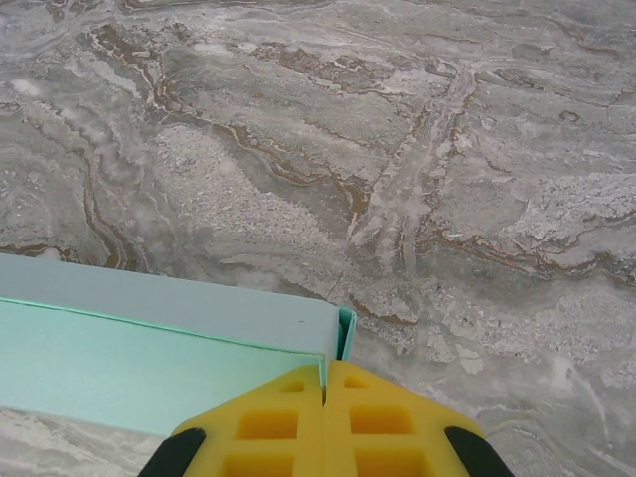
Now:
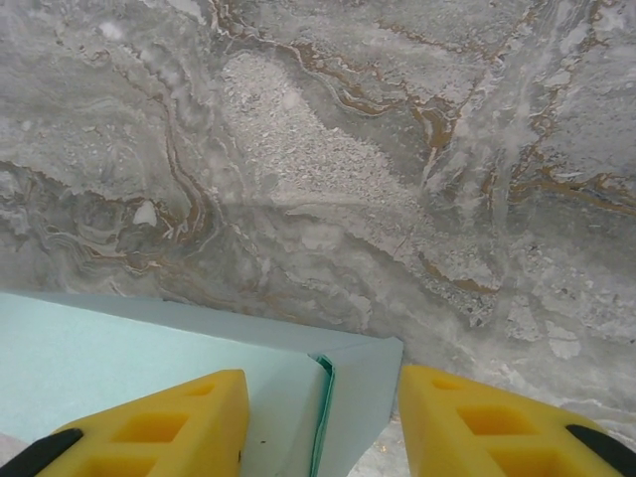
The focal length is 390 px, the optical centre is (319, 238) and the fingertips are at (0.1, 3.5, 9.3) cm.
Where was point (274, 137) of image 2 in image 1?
[209, 196]
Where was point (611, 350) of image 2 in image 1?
[504, 362]
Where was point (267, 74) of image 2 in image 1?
[203, 144]
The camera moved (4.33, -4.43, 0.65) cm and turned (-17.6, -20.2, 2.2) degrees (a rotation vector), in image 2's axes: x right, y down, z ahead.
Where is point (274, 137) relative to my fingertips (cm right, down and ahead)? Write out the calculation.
Match in image 1: (209, 196)
Lens distortion: small
With the camera's turn undone = (209, 196) rotated by (17.6, 20.2, -2.2) degrees = (343, 71)
Shift in x = 343 - 274 = 69 px
Pixels from centre = 343 - 319 = 24 px
Depth = (focal length · move right - pixels from centre · move ahead) / shift = (390 · 4.33 - 24 · 0.65) / 69 = (1688.7 - 15.6) / 69 = 1673.1 / 69 = 24.2 cm
Right of the camera = (x - centre x) · depth / focal length = (274 - 319) · 24.2 / 390 = -2.8 cm
Down from the camera = (y - centre y) · depth / focal length = (137 - 238) · 24.2 / 390 = -6.3 cm
From the fingertips = (right, down, depth) - fingertips = (-2.8, -6.3, 24.2) - (0.1, 3.5, 9.3) = (-2.9, -9.8, 14.9) cm
Between the fingers? no
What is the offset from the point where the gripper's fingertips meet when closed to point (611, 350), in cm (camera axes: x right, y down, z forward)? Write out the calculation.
Match in image 1: (504, 362)
Lens distortion: small
With the camera's turn undone = (504, 362) rotated by (17.6, 20.2, -2.2) degrees = (703, 242)
Shift in y = 242 - 350 = -108 px
Pixels from centre = 242 - 238 = 4 px
Depth = (focal length · move down - pixels from centre · move ahead) / shift = (390 · (-4.43) - 4 · 0.65) / (-108) = (-1727.7 - 2.6) / (-108) = -1730.3 / (-108) = 16.0 cm
Right of the camera ≈ 12.2 cm
Down from the camera ≈ 4.6 cm
From the fingertips = (right, down, depth) - fingertips = (12.2, 4.6, 16.0) - (0.1, 3.5, 9.3) = (12.1, 1.1, 6.7) cm
Between the fingers? no
